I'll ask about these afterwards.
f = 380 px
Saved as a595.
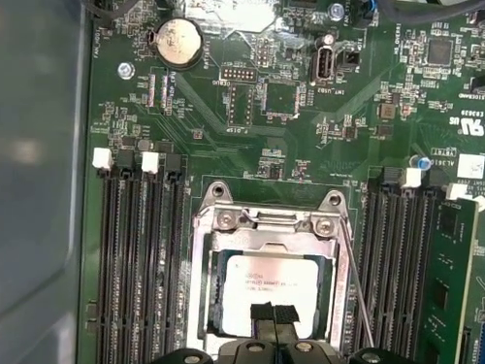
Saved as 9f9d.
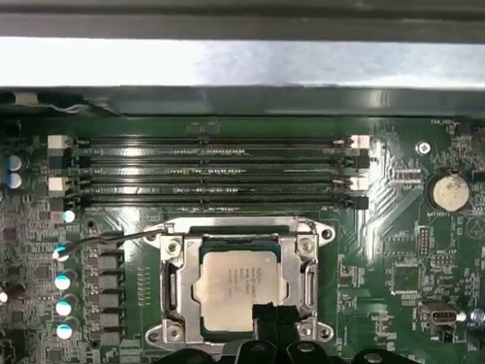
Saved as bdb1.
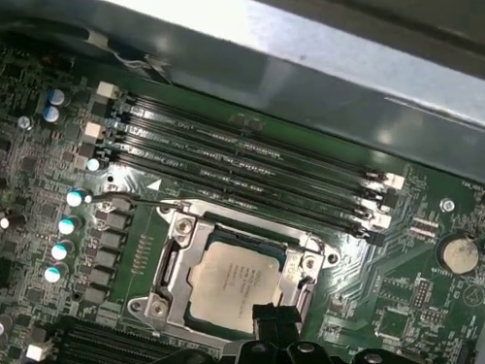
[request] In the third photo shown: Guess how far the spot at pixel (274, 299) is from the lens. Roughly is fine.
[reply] approximately 21 cm
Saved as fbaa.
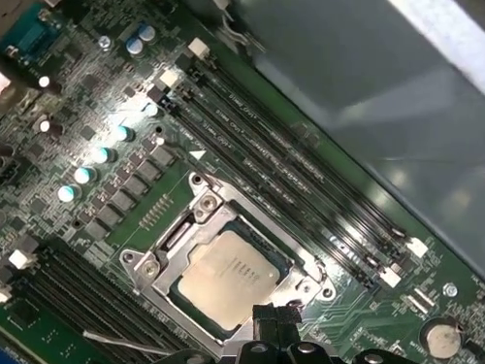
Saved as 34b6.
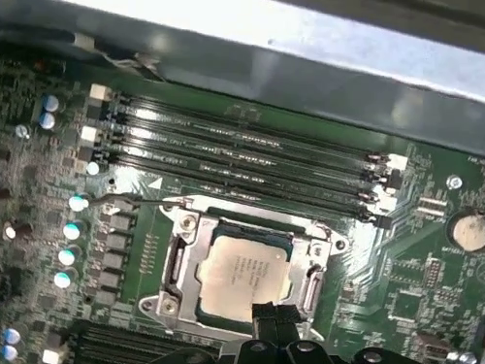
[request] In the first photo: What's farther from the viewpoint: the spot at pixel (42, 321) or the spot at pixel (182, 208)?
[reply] the spot at pixel (182, 208)
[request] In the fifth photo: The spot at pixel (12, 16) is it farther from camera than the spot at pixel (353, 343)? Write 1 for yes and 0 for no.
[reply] 0
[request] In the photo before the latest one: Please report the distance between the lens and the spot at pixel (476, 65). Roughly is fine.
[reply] approximately 6 cm
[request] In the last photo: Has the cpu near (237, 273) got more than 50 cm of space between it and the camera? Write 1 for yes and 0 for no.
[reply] 0
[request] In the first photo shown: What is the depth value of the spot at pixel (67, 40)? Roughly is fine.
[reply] approximately 16 cm
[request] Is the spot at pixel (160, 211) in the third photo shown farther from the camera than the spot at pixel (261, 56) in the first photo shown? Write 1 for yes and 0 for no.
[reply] 1
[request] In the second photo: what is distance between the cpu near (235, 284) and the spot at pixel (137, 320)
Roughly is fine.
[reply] approximately 6 cm
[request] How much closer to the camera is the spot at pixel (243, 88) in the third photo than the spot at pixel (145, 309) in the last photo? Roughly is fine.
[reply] 4 cm
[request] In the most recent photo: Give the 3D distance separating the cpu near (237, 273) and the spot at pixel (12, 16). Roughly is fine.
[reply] approximately 15 cm
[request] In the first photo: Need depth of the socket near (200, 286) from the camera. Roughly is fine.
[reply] approximately 19 cm
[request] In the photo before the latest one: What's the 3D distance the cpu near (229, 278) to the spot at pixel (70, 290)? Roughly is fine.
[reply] approximately 9 cm
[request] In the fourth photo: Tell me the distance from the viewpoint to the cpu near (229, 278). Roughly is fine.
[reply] approximately 20 cm
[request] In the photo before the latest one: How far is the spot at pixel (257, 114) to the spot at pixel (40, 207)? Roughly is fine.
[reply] approximately 13 cm
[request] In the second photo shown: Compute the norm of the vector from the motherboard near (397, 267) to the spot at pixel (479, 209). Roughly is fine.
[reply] approximately 6 cm
